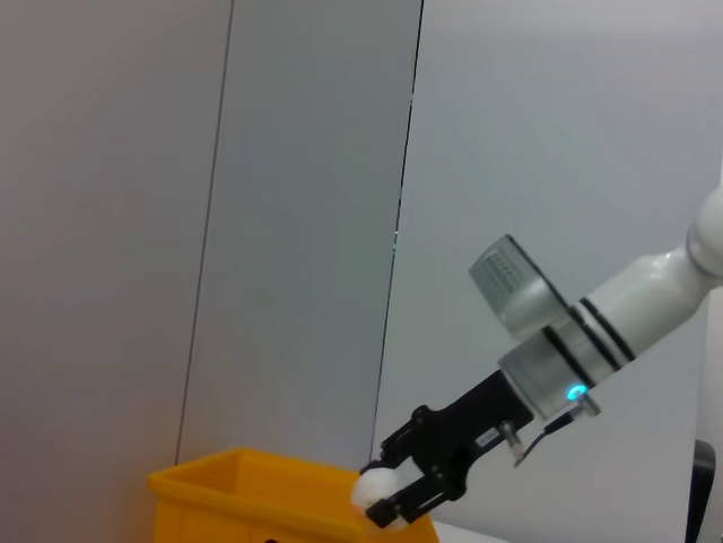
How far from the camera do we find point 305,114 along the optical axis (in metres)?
0.743

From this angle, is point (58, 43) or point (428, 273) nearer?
point (58, 43)

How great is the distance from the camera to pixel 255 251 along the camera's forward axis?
687mm

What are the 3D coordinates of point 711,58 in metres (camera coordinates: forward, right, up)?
(0.844, 0.434, 0.263)

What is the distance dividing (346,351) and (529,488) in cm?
29.7

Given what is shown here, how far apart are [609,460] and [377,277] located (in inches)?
14.72

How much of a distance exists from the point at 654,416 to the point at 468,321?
0.835 feet

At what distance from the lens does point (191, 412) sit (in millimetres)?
624

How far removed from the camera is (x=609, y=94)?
2.909ft

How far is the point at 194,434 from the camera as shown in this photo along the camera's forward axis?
0.632 m

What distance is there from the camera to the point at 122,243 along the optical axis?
1.748ft

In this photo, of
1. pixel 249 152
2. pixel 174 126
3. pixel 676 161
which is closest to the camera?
pixel 174 126

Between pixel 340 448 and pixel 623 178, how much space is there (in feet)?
1.635

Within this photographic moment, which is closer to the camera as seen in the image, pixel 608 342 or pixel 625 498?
pixel 608 342

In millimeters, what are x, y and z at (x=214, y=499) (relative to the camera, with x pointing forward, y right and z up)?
(524, -106, -170)

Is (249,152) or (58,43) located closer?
(58,43)

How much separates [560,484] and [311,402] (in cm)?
34.2

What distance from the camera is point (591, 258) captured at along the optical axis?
0.884 m

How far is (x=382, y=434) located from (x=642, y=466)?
0.338 m

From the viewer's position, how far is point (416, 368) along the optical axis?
3.167ft

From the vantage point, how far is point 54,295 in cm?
48.4

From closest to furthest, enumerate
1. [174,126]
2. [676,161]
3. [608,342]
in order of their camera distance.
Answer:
1. [608,342]
2. [174,126]
3. [676,161]

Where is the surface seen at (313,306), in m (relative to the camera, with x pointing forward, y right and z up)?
(0.798, -0.047, -0.037)
